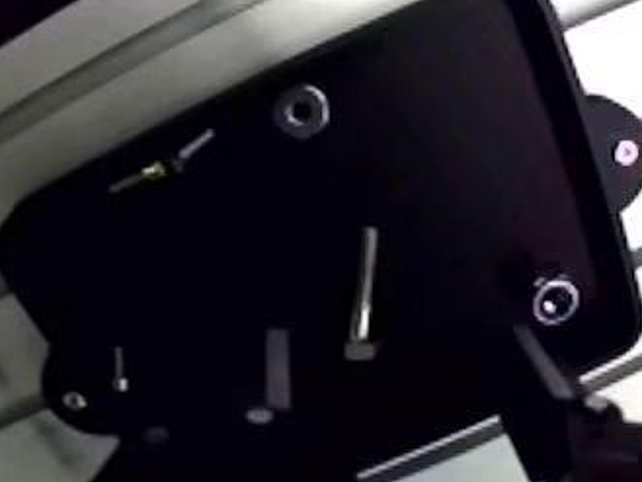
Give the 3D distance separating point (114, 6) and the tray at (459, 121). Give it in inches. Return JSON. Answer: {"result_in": 4.7}
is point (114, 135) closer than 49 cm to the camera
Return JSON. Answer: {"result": true}
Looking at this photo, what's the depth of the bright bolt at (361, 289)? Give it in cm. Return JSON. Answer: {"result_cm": 25.5}
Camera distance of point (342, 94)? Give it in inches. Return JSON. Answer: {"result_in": 9.3}
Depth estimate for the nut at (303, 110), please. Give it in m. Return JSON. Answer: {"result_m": 0.238}
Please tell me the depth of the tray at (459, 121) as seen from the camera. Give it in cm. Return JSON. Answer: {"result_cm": 24.4}
